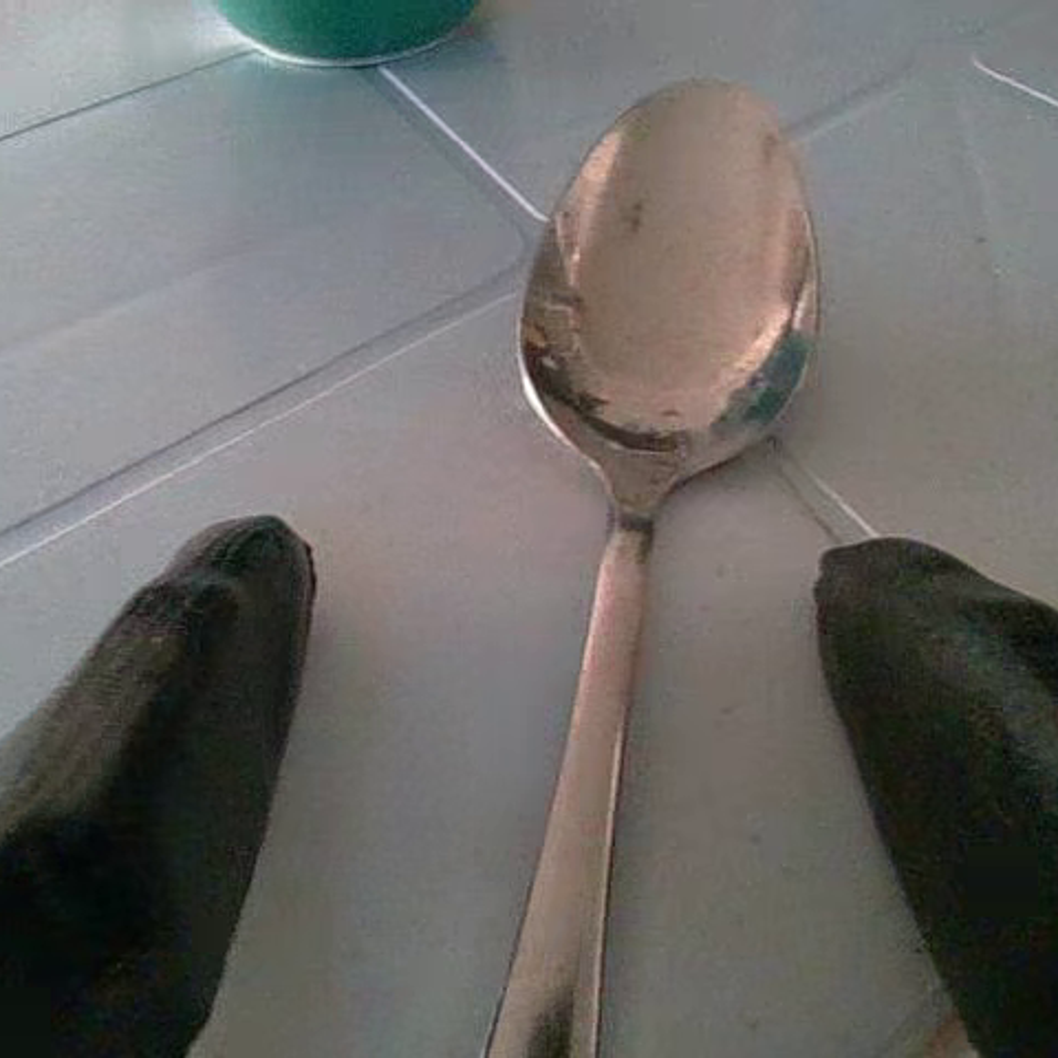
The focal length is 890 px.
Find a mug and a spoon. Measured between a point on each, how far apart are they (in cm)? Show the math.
Mug: pixel (314, 42), depth ≈ 18.1 cm
Spoon: pixel (666, 336), depth ≈ 11.8 cm
Offset across the image ≈ 9.3 cm
Depth offset = 18.1 − 11.8 = 6.3 cm
Straight-line distance = √(offset across the image² + depth offset²) = √(9.3² + 6.3²) = 11.2 cm
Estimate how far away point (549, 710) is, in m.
0.095
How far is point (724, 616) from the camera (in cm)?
10.2
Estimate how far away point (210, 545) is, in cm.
9.1
